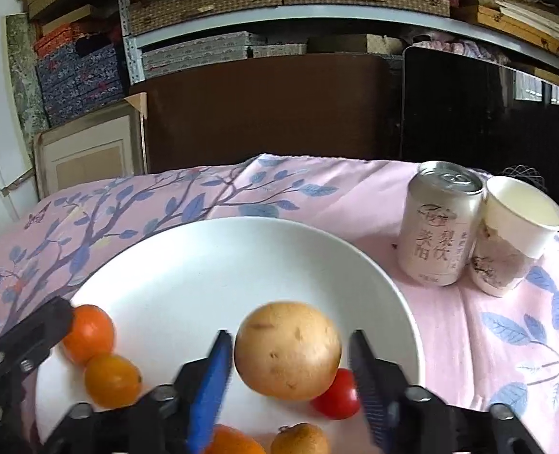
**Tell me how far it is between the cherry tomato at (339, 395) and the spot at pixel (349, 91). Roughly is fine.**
Around 91 centimetres.

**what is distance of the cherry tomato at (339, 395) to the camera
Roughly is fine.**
Around 13 centimetres.

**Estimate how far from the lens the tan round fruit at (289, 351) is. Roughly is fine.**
Around 9 centimetres.

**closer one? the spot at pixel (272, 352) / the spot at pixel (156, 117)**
The spot at pixel (272, 352).

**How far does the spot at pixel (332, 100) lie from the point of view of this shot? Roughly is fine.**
Around 87 centimetres.

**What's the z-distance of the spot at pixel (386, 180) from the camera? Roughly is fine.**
Around 36 centimetres.

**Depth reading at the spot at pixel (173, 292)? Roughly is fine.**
Around 23 centimetres.

